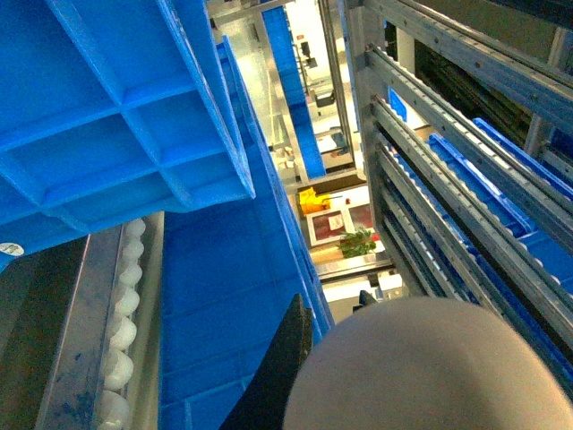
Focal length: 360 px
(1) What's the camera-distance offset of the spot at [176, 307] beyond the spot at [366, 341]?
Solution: 31 centimeters
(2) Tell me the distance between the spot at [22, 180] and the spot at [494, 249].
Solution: 68 centimeters
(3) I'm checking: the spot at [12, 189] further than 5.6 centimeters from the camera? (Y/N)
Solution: Y
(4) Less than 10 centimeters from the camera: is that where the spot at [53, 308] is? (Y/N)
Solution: N
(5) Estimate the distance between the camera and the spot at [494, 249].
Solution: 63 centimeters
